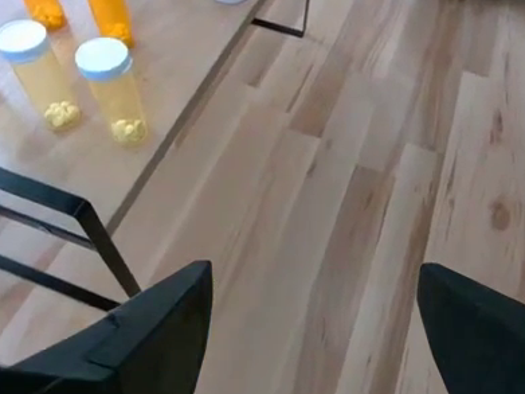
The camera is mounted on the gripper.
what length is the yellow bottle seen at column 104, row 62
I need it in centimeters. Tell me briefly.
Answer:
Somewhere around 6.4 centimetres.
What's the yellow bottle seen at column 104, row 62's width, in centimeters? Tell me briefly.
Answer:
2.3 centimetres wide.
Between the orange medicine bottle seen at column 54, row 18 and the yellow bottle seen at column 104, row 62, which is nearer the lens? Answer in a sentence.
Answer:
The yellow bottle is closer to the camera.
